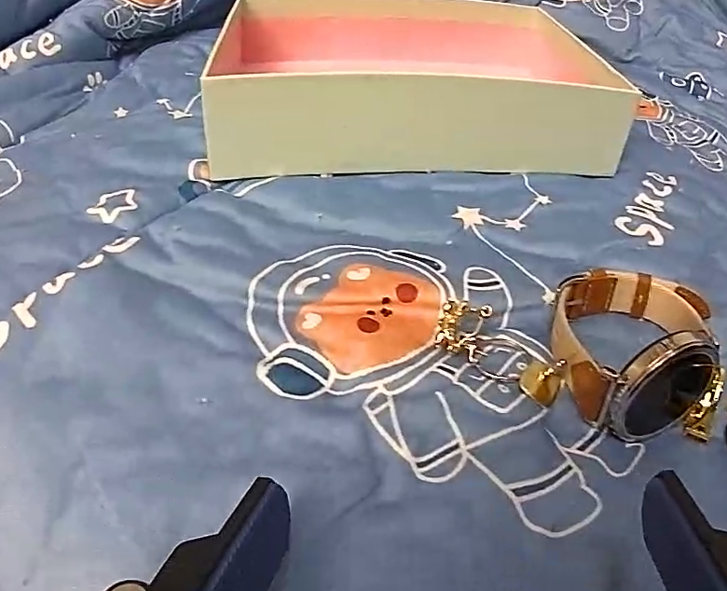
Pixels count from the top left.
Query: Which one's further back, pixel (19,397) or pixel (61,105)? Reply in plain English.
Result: Probably pixel (61,105).
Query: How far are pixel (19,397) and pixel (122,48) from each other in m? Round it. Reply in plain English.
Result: They're about 0.30 m apart.
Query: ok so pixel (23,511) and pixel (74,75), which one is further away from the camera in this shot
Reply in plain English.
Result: Pixel (74,75) is deeper.
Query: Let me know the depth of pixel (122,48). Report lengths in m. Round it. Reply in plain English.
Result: Maybe 0.36 m.
